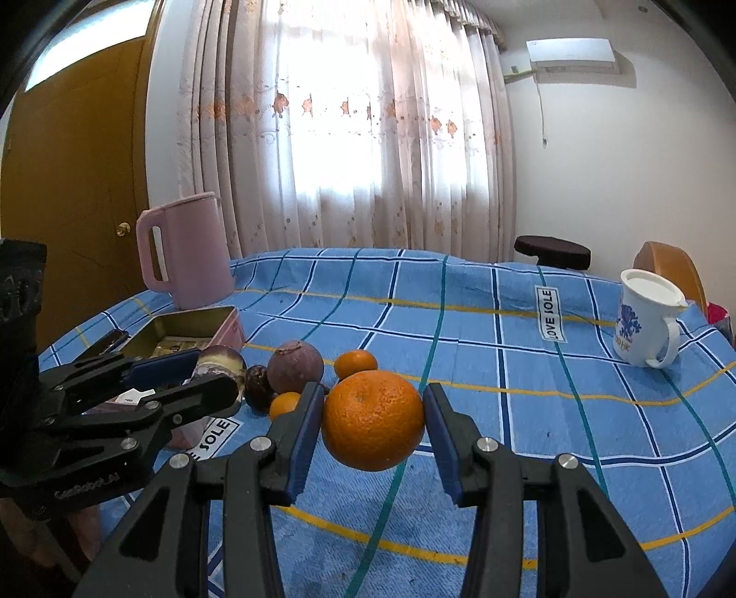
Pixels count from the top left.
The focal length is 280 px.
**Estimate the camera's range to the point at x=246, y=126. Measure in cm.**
87.7

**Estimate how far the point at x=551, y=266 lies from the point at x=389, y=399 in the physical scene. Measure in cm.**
203.6

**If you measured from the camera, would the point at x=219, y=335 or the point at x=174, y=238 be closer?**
point at x=219, y=335

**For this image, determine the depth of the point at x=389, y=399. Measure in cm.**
10.9

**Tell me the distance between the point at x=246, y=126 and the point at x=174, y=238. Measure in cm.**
79.0

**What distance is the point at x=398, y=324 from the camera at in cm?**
36.4

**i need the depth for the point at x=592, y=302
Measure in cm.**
31.3

